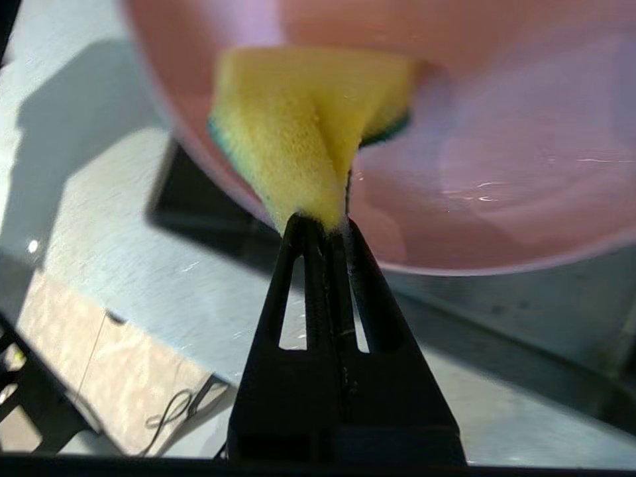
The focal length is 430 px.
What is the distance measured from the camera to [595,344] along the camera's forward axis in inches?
19.19

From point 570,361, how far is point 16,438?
24.17 inches

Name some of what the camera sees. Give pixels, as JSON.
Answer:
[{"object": "sponge", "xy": [306, 125]}]

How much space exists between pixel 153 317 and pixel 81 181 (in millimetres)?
177

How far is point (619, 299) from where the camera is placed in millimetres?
485

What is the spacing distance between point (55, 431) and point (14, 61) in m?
0.44

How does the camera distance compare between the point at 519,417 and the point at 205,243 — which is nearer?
the point at 519,417

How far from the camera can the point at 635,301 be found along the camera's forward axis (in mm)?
479

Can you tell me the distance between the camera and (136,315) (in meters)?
0.41

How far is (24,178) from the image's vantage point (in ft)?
1.56

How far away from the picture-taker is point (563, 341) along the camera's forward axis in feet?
1.63

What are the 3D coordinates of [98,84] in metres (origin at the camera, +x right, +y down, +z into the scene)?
(-0.244, -0.171, 0.454)

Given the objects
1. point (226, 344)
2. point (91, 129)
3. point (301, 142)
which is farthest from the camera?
point (91, 129)

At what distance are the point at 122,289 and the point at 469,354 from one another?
0.33m

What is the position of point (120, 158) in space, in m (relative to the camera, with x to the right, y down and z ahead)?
(-0.209, -0.085, 0.435)

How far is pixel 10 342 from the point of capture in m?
0.48

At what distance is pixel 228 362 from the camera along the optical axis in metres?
0.38

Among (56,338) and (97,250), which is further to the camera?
(56,338)
